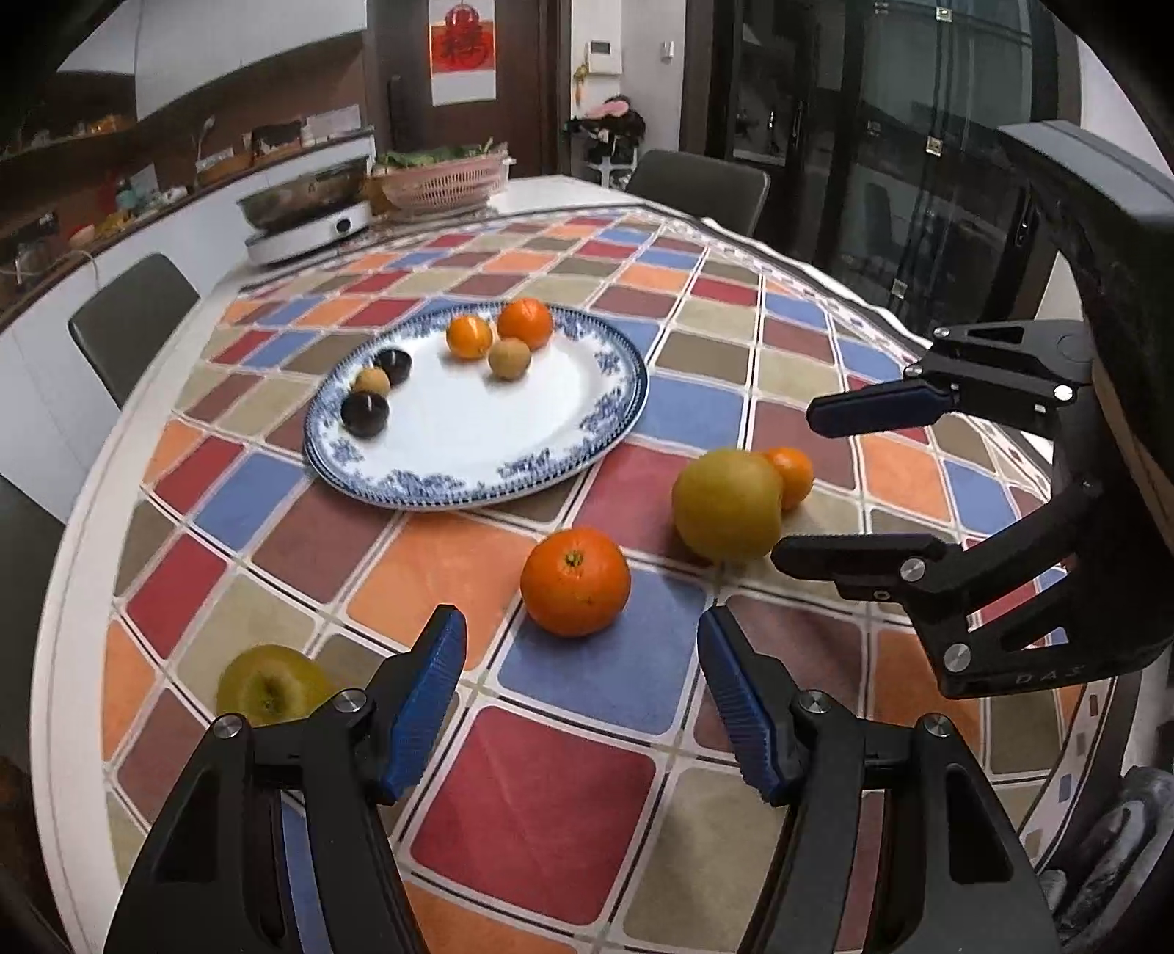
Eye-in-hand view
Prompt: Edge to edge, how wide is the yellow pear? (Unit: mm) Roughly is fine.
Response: 44

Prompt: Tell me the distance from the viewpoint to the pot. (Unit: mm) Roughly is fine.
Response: 532

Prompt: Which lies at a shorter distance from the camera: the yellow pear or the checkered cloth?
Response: checkered cloth

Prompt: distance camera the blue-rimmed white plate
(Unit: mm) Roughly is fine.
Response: 217

